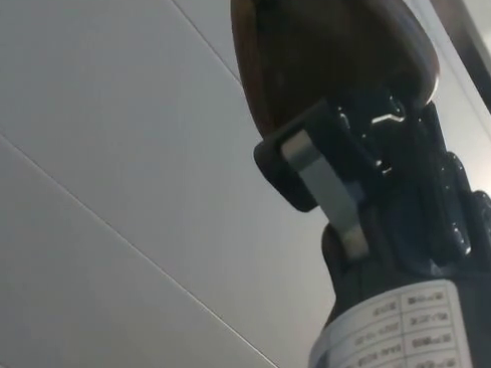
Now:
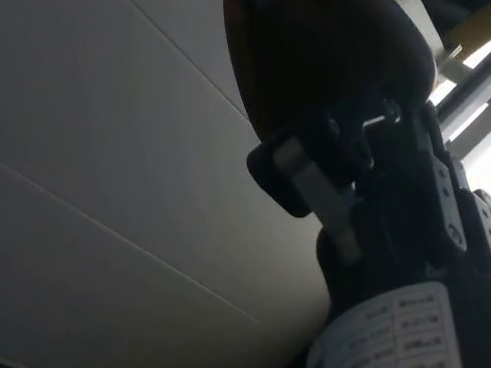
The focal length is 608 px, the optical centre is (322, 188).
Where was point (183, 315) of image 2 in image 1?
out of view
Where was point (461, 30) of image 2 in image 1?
out of view
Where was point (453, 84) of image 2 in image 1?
out of view
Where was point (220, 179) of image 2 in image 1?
[321, 277]
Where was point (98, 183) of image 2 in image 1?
[208, 270]
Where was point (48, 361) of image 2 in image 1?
out of view
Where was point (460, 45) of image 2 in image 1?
out of view
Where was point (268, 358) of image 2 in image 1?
out of view
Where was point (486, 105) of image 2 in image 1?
out of view
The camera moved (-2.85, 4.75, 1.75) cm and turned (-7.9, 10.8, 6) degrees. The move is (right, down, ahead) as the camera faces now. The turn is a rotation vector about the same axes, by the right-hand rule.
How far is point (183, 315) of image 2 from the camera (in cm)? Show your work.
Same point in image 1: out of view, so can't triangulate
Estimated depth ≈ 166.3 cm
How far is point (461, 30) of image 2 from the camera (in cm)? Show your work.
Same point in image 1: out of view, so can't triangulate
Estimated depth ≈ 237.5 cm
